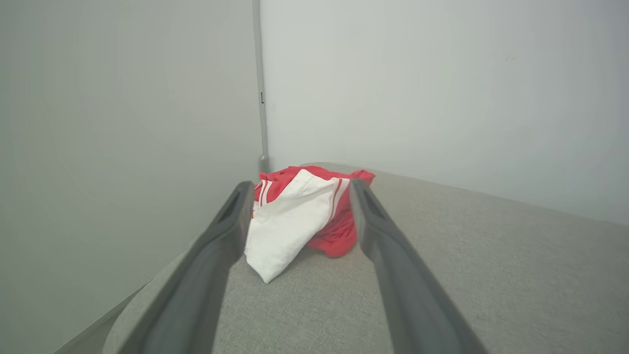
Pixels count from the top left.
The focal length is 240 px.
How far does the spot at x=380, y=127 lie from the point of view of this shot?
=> about 27.4 in
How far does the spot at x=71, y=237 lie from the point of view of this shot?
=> about 15.7 in
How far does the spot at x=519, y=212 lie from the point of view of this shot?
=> about 15.7 in
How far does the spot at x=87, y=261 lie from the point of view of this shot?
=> about 16.8 in
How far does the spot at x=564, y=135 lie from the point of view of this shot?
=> about 20.3 in
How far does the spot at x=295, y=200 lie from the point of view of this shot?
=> about 11.5 in
